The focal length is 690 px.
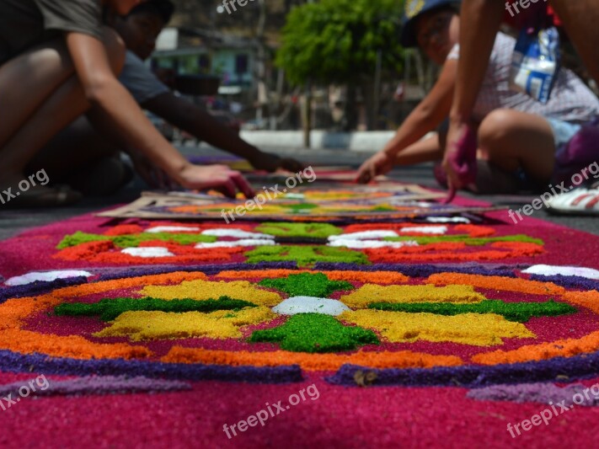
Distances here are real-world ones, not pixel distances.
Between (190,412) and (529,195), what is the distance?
119 inches

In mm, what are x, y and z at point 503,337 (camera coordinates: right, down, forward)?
(291, 161, 995)

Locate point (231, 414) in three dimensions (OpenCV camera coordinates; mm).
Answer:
(-71, 196, 716)

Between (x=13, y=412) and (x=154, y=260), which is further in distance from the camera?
(x=154, y=260)

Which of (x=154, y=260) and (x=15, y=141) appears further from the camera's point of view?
(x=15, y=141)

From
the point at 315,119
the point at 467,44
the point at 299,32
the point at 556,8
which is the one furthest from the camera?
the point at 315,119

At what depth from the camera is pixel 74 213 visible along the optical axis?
2631 millimetres

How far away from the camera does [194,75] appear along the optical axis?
5.76m

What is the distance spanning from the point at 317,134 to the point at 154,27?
1319 cm

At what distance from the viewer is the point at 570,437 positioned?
2.24ft

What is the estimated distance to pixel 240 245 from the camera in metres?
1.84

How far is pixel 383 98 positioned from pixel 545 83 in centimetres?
1788

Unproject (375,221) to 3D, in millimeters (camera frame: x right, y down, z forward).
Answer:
(254, -8, 2328)

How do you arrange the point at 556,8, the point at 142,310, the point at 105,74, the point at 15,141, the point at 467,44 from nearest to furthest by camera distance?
the point at 142,310
the point at 556,8
the point at 467,44
the point at 105,74
the point at 15,141

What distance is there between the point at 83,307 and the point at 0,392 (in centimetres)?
36

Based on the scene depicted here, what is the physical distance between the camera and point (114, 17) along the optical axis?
3.22 metres

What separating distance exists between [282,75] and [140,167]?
22.9 metres

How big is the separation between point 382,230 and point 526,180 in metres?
1.58

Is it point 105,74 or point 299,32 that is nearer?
point 105,74

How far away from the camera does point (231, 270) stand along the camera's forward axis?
147cm

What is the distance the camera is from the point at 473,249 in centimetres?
180

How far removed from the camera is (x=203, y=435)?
2.20ft

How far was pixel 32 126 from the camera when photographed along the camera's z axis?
265 cm
